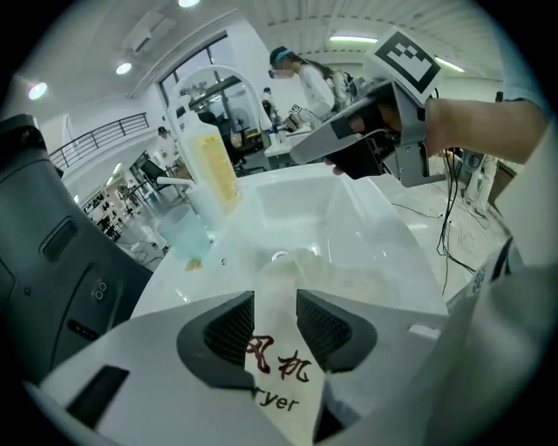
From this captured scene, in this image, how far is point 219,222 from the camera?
309 mm

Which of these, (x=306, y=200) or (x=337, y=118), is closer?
(x=337, y=118)

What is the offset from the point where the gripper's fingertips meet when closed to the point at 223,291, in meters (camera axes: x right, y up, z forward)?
(-0.121, -0.085, 0.134)

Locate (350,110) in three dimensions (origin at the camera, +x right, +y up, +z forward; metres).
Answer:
(0.067, 0.107, 0.091)

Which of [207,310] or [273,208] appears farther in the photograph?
[273,208]

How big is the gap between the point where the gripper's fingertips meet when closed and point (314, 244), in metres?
0.302

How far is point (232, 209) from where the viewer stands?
1.138 ft

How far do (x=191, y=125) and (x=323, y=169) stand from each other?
0.395 metres

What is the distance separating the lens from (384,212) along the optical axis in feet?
0.676

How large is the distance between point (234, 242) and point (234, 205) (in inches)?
4.16

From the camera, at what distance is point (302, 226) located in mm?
451

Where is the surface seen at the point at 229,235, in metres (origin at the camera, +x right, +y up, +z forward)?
(-0.121, -0.028, 0.317)

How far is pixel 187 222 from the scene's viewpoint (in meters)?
0.216

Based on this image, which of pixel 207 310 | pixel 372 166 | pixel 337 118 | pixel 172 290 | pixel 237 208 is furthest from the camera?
pixel 237 208

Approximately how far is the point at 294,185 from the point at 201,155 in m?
0.284

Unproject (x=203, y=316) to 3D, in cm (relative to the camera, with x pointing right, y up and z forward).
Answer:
(-4.3, -5.3, 6.1)

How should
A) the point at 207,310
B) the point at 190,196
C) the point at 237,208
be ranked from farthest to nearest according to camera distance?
the point at 237,208 > the point at 190,196 > the point at 207,310

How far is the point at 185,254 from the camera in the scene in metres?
0.231

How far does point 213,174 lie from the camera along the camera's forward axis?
0.277m

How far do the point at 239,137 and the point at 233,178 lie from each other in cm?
192.7

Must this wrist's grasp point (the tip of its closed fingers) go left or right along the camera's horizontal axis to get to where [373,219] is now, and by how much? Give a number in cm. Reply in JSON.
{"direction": "right", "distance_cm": 16.8}

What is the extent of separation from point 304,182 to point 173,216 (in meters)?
0.368

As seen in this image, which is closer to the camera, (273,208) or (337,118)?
(337,118)

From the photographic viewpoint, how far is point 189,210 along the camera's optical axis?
223 mm

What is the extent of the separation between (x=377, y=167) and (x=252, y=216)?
35.8 centimetres

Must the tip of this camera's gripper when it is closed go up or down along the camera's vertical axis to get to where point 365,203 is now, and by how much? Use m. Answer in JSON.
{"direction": "up", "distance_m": 0.098}

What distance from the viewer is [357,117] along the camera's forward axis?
9.1 cm
